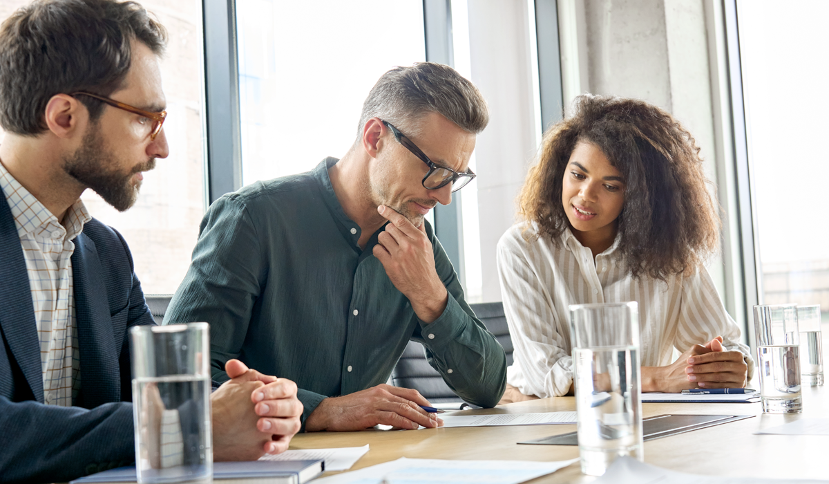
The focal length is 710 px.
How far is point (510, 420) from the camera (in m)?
1.300
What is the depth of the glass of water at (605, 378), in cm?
70.8
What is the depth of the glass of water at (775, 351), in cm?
122.5
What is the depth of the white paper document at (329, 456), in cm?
91.7
